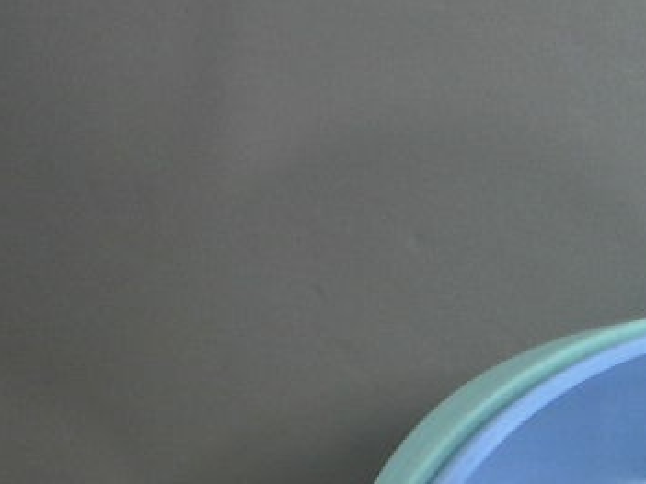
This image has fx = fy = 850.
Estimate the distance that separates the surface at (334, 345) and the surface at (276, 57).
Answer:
Around 7.6 centimetres.
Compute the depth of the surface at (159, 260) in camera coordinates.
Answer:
Around 21.8 centimetres.
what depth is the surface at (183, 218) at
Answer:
Around 21.9 centimetres.
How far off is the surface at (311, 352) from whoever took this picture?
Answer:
Around 22.3 centimetres.
